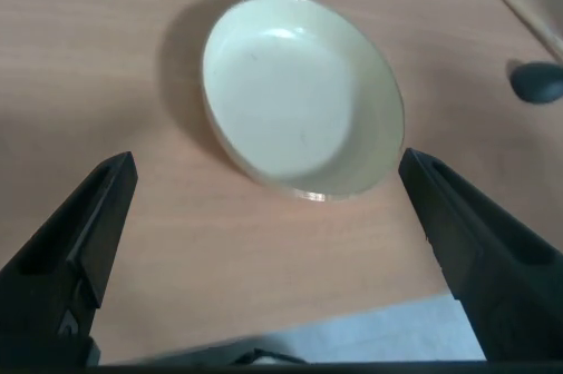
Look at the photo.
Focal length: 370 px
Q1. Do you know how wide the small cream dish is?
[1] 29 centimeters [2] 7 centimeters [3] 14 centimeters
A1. 3

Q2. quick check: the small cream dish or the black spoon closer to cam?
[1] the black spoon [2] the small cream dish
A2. 2

